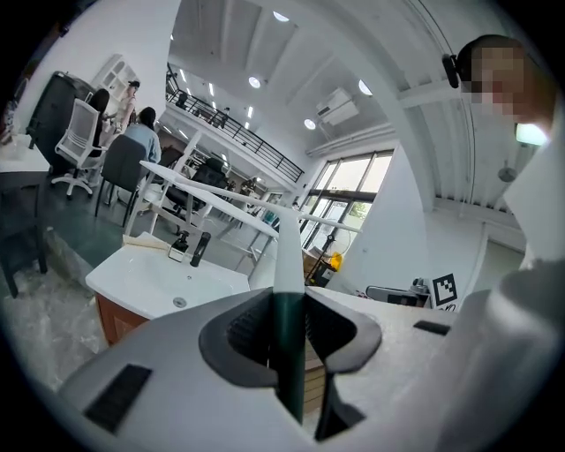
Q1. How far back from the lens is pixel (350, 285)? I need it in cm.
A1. 238.4 centimetres

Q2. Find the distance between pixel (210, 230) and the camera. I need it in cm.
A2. 222.5 centimetres

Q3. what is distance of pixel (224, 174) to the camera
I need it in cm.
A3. 183.6 centimetres

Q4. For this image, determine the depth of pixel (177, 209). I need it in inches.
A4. 60.0 inches

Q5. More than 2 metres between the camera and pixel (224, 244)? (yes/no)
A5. No

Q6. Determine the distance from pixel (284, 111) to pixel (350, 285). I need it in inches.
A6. 281.3 inches

